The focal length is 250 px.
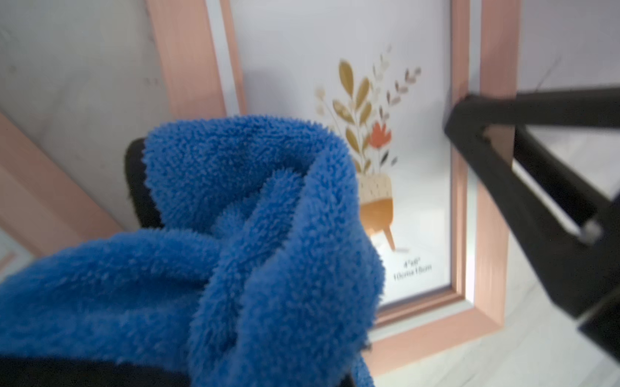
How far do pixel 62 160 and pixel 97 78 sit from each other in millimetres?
32

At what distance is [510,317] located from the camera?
0.548ft

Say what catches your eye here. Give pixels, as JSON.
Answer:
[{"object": "glass", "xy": [323, 28]}]

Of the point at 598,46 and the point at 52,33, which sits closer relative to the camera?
the point at 52,33

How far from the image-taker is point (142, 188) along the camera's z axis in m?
0.076

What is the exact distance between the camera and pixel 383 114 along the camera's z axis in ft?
0.375

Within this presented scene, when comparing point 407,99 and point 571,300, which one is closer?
point 571,300

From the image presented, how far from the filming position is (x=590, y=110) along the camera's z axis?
0.234ft

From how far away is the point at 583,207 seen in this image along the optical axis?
9.4 cm

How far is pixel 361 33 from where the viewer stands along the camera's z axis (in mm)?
105

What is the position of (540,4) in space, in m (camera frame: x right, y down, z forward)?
(0.114, -0.087, 0.121)

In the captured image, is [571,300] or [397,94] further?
[397,94]

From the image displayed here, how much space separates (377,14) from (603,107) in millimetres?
81

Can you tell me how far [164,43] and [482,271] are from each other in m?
0.181

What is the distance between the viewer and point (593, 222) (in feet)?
0.263

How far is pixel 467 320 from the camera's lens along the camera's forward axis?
14.2cm

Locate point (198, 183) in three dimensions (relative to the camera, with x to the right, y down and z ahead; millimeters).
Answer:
(-34, -3, 77)

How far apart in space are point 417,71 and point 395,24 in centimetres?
2.1
